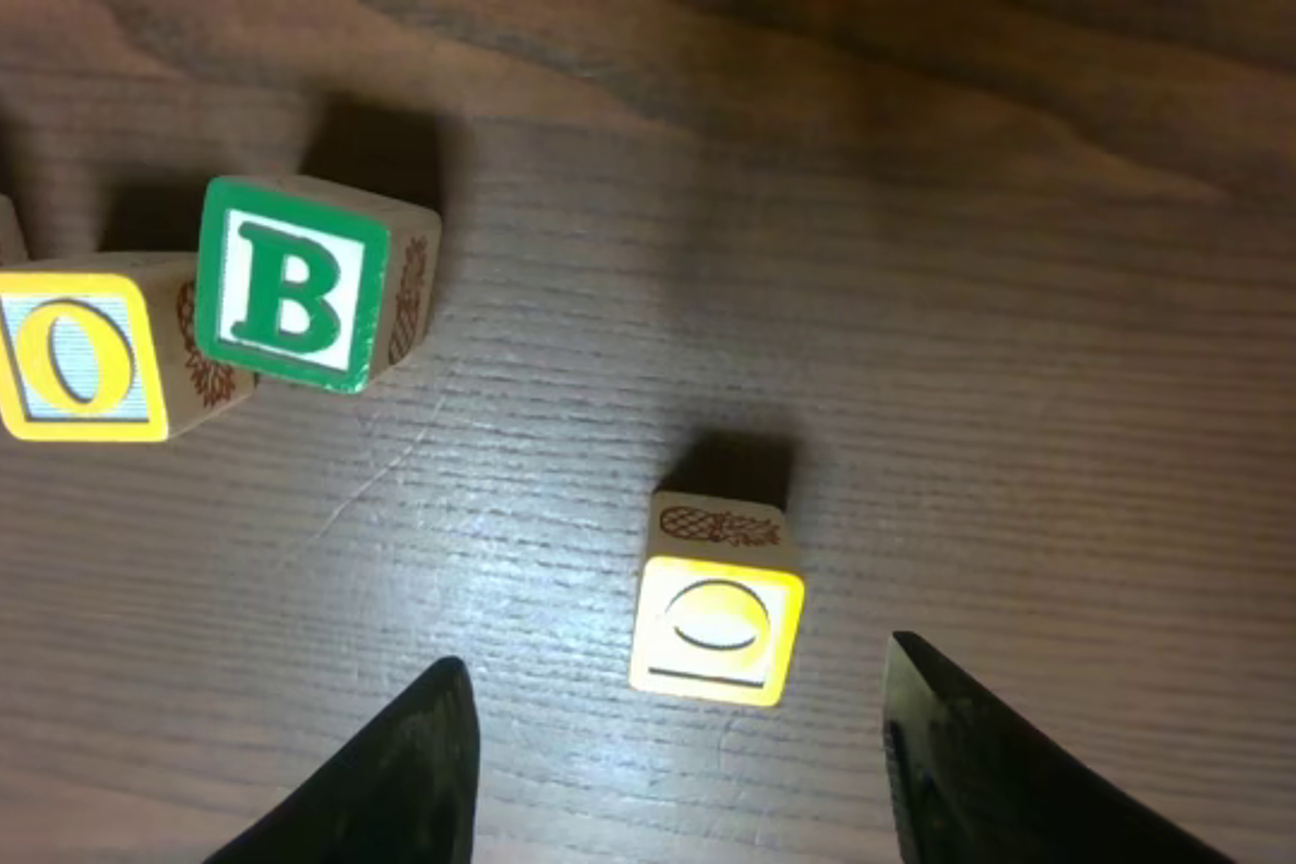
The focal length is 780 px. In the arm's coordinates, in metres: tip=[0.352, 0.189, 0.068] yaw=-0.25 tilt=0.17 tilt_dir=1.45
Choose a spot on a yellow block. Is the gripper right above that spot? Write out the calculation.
Yellow block: at (721, 610)
Going straight down, the gripper lands at: (663, 549)
Error right in the picture ~ 0.011 m
Error up in the picture ~ -0.012 m
Picture right, in the arm's axes = (cos(yaw), sin(yaw)) = (cos(-0.25), sin(-0.25)) = (0.969, -0.247)
Picture up, in the arm's axes = (-sin(yaw), cos(yaw)) = (0.247, 0.969)
Move = error right * picture right + error up * picture up = 0.011 * (0.969, -0.247) + (-0.012) * (0.247, 0.969) = (0.008, -0.014) m
Target = tip + move = (0.352, 0.189) + (0.008, -0.014) = (0.360, 0.175) m
Distance to move = sqrt(0.008**2 + (-0.014)**2) = 0.016 m
Lined up (within 0.02 m)? 0.016 < 0.02, so yes
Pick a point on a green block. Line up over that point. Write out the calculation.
Green block: at (315, 274)
Going straight down, the gripper lands at: (663, 549)
Error right in the picture ~ -0.057 m
Error up in the picture ~ 0.049 m
Picture right, in the arm's axes = (cos(yaw), sin(yaw)) = (cos(-0.25), sin(-0.25)) = (0.969, -0.247)
Picture up, in the arm's axes = (-sin(yaw), cos(yaw)) = (0.247, 0.969)
Move = error right * picture right + error up * picture up = -0.057 * (0.969, -0.247) + 0.049 * (0.247, 0.969) = (-0.043, 0.062) m
Target = tip + move = (0.352, 0.189) + (-0.043, 0.062) = (0.309, 0.251) m
Distance to move = sqrt((-0.043)**2 + 0.062**2) = 0.075 m
Lined up before the move (within 0.02 m)? 0.075 >= 0.02, so no
